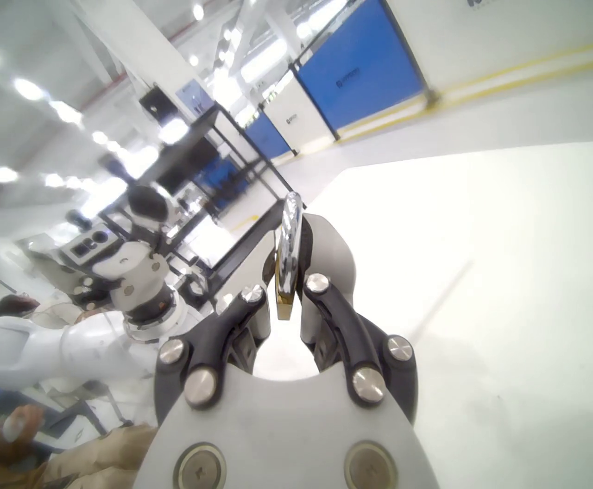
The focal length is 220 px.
### How far into the scene is the padlock at (285, 292), counting from the camera, in meters? No need to be exact.
Around 0.1 m.

### Length of the straight line joining the spot at pixel (441, 252) and the padlock at (285, 292), in meters? No need to be exact.
About 0.3 m apart.

### Is the spot at pixel (441, 252) nearer to the point the photo was taken from than the spot at pixel (275, 57)? (Y/N)
Y.

### Is the spot at pixel (372, 154) nearer than 1 m to the camera or not? (Y/N)
N.

### What depth does the camera see the spot at pixel (375, 86) at, in meters? No need to be exact.
2.4 m from the camera.

